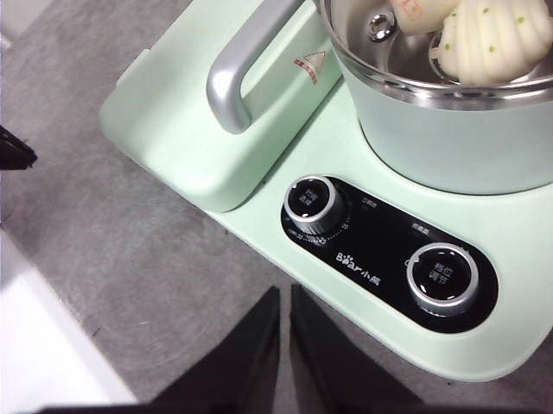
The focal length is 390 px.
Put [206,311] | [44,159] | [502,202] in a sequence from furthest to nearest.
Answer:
[44,159] → [206,311] → [502,202]

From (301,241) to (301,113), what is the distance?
3.65 inches

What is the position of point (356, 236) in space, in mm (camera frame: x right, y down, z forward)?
(44, 19, 236)

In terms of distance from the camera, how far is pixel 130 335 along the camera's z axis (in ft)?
1.082

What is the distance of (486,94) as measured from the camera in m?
0.152

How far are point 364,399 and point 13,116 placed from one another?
0.658 metres

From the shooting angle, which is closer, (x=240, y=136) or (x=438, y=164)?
(x=438, y=164)

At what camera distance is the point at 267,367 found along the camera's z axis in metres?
0.093

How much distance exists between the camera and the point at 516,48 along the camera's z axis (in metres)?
0.184

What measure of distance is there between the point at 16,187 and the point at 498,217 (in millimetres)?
521

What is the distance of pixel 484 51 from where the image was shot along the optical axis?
18.8 centimetres

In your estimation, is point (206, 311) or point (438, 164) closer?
point (438, 164)

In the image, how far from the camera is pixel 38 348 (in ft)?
1.177

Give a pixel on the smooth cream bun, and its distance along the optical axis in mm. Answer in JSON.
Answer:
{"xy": [421, 13], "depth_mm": 224}

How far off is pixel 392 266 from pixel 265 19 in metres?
0.168

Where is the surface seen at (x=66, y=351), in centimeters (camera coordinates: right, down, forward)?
(-19.2, 13.0, 34.7)

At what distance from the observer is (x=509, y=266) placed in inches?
7.90

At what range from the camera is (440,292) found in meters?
0.189
